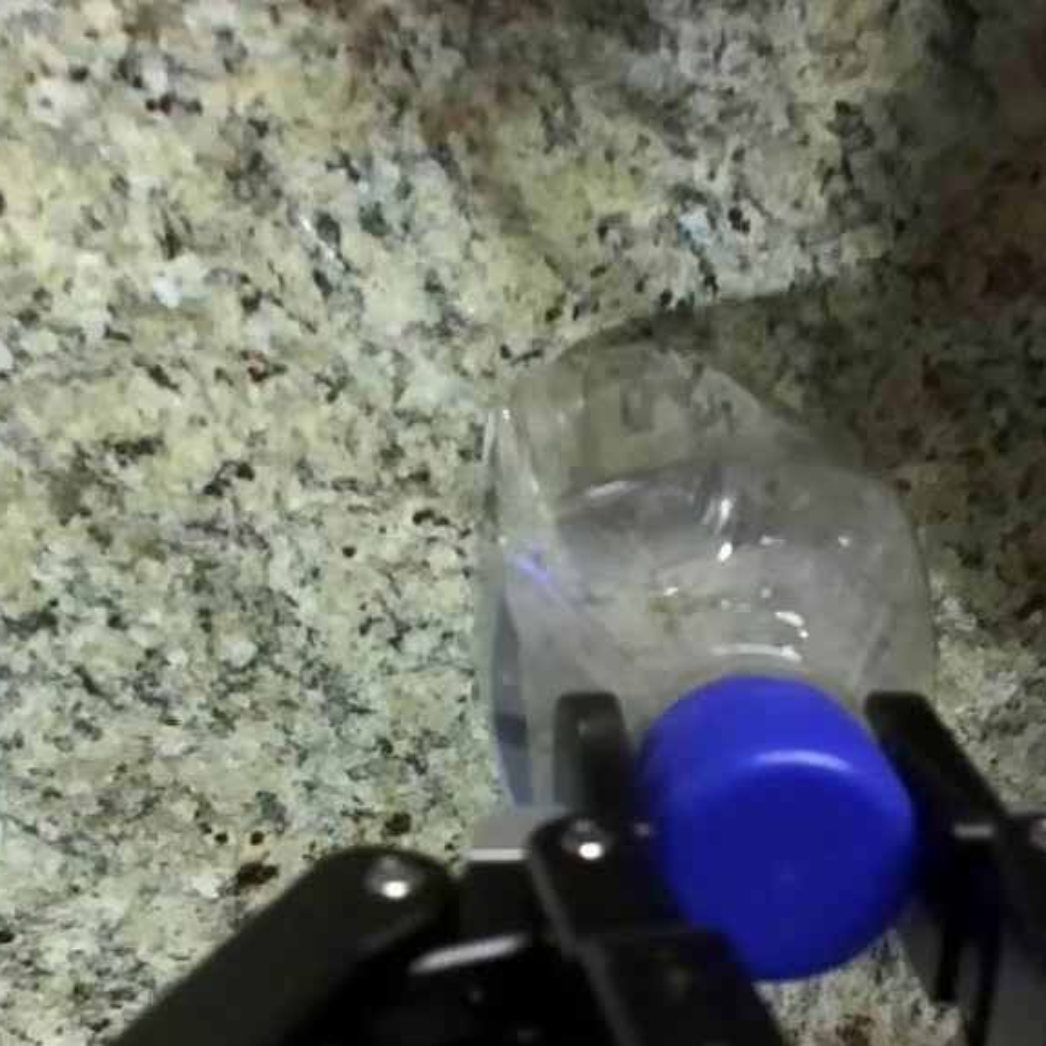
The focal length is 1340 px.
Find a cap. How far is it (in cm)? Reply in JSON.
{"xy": [782, 819], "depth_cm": 14.1}
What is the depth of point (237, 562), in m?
0.33
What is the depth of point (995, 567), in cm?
38.2
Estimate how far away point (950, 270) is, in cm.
33.8
